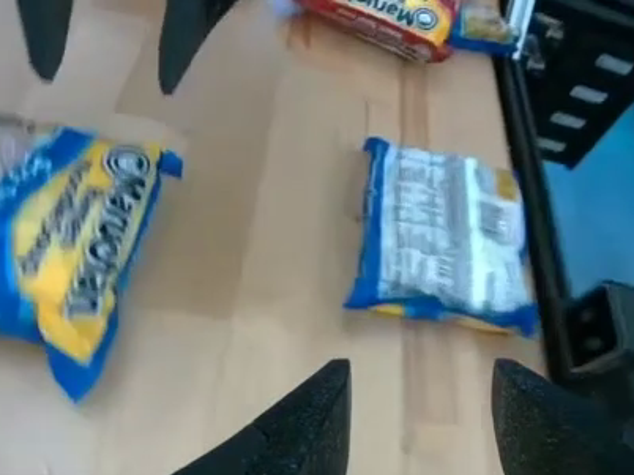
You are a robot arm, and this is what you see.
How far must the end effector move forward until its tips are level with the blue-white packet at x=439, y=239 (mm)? 196 mm
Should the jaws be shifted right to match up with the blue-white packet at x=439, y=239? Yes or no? Yes
